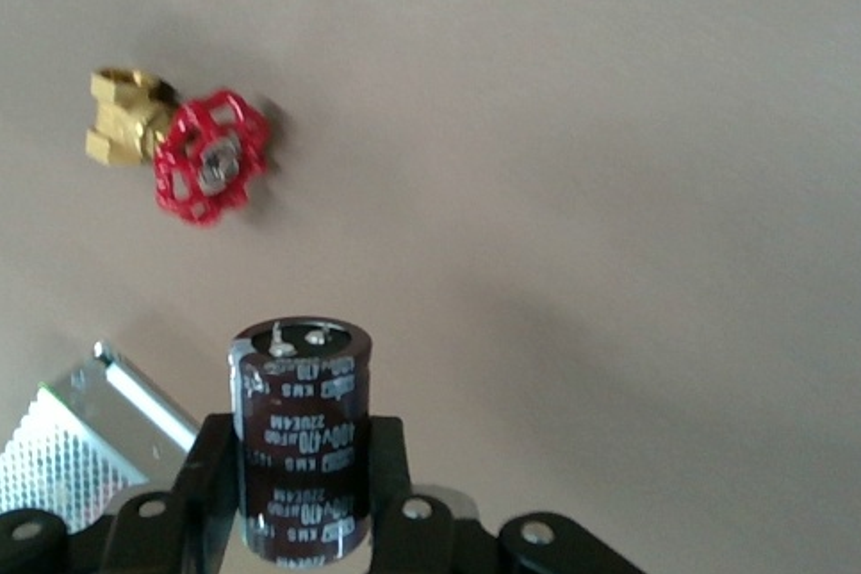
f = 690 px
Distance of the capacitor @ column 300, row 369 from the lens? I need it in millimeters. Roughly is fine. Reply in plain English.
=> Maybe 135 mm.
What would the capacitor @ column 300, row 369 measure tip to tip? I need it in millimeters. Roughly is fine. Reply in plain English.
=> I'd put the capacitor @ column 300, row 369 at 52 mm.
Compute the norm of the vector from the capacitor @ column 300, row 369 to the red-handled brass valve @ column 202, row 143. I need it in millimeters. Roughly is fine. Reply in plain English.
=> Roughly 126 mm.
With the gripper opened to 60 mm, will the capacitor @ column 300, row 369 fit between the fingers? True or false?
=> True
